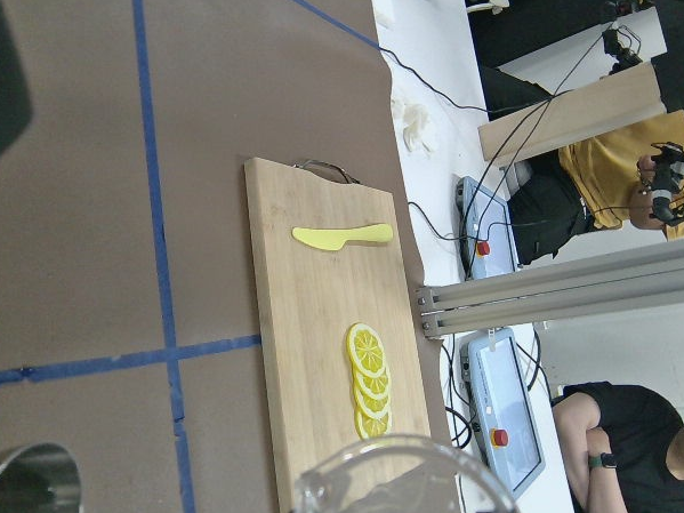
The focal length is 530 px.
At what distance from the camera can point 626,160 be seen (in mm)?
1472

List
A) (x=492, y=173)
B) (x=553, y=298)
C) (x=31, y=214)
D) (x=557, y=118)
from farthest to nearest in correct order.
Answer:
(x=492, y=173) → (x=557, y=118) → (x=553, y=298) → (x=31, y=214)

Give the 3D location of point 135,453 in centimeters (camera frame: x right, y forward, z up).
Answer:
(-14.3, 37.1, -13.6)

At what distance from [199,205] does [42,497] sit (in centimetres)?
31.4

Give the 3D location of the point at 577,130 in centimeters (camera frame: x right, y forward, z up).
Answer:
(53.6, 119.1, 28.7)

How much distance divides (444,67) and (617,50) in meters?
0.45

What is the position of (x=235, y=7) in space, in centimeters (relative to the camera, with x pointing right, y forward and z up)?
(-11.2, 55.3, 26.2)

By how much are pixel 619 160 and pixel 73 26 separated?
146.8cm

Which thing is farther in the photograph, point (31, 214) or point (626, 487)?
point (626, 487)

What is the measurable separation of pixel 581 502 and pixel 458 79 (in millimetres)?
1106

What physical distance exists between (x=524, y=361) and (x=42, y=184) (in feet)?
3.51

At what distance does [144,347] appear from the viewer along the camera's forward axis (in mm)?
392

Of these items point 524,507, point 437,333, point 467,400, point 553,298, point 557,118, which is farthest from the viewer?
point 557,118

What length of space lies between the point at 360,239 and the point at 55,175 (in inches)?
12.66

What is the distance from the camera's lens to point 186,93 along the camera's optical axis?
47.7 cm

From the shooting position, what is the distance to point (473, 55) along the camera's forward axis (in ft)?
4.64

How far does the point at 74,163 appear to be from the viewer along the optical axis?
381 millimetres

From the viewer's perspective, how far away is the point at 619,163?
1481 mm

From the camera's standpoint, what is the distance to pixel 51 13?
39.1 cm

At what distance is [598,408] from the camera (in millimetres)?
1420

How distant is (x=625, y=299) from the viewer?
1.803ft

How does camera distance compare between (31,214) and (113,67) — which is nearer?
(31,214)

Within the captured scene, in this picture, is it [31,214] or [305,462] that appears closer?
[31,214]
